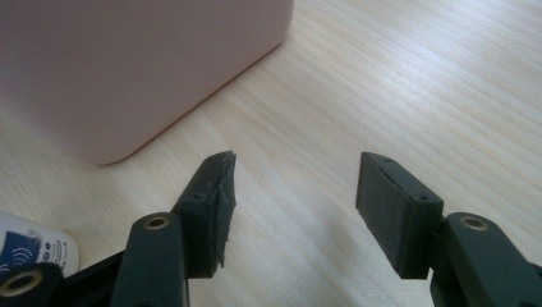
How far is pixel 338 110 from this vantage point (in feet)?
0.51

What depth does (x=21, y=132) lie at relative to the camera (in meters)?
0.14

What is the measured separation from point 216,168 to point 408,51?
0.517ft

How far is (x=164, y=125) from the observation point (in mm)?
141

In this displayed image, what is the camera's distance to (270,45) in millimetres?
165

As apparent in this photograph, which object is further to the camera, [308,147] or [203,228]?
[308,147]

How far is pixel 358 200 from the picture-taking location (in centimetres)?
9.8

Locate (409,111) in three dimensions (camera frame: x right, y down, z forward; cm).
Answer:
(7.9, -2.4, 15.6)

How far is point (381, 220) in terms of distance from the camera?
0.268 ft

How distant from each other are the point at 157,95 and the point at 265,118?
0.201 feet

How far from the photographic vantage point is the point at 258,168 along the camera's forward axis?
137 mm

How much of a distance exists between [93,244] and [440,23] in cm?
24.7

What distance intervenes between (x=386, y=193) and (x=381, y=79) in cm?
10.9

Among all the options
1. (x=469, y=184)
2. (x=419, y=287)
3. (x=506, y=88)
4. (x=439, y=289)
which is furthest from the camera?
(x=506, y=88)

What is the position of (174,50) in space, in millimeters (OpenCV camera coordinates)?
(-33, -35, 95)

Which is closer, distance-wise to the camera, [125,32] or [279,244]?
[125,32]

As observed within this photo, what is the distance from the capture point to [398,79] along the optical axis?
168 mm
